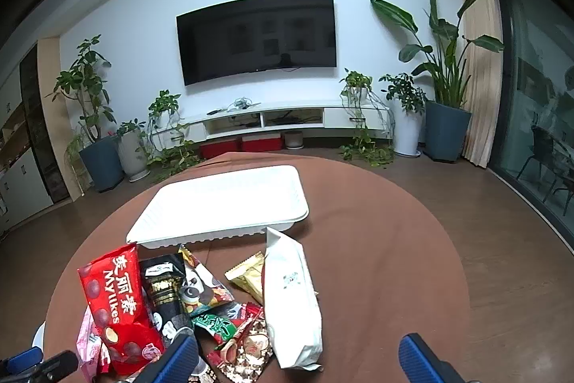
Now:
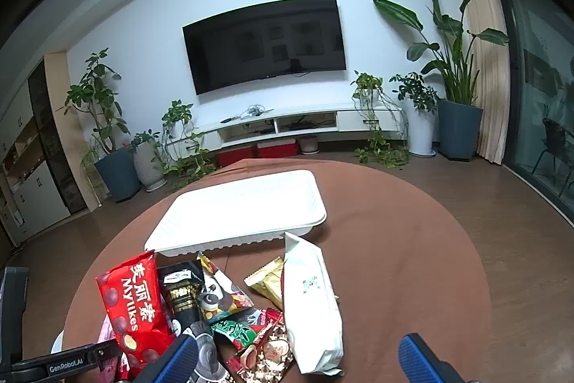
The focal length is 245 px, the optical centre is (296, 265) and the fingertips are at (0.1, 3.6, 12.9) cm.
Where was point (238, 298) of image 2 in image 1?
[218, 292]
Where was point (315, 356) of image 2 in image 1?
[295, 351]
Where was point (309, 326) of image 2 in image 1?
[290, 321]
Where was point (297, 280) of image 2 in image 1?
[278, 276]
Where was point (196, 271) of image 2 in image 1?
[177, 264]
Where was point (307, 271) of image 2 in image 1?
[288, 267]
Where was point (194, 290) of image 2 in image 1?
[176, 283]
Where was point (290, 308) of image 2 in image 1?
[270, 303]
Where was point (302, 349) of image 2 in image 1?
[281, 344]
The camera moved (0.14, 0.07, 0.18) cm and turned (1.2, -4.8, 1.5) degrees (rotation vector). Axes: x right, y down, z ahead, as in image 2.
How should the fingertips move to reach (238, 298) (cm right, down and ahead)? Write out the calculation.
In image 1: (218, 292)
Lens distortion: small
Corrected for the turn = (218, 292) rotated by (-1.2, 4.8, -1.5) degrees = (241, 298)
Parallax in x = 241 − 238 = 3 px, too small to triangulate
Depth by eye ≈ 25.6 cm
Right of the camera ≈ -6.3 cm
Down from the camera ≈ 3.6 cm
Offset = (right, down, depth) − fingertips = (-6.3, 3.6, 25.6) − (0.1, 3.6, 12.9) = (-6.4, 0.0, 12.7) cm
Between the fingers? no
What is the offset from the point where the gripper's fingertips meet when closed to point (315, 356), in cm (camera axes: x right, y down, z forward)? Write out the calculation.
In image 1: (295, 351)
Lens distortion: small
Corrected for the turn = (295, 351) rotated by (-1.2, 4.8, -1.5) degrees = (318, 357)
Parallax in x = 318 − 315 = 3 px, too small to triangulate
Depth by eye ≈ 18.1 cm
Right of the camera ≈ 1.4 cm
Down from the camera ≈ 7.1 cm
Offset = (right, down, depth) − fingertips = (1.4, 7.1, 18.1) − (0.1, 3.6, 12.9) = (1.3, 3.5, 5.2) cm
Between the fingers? no
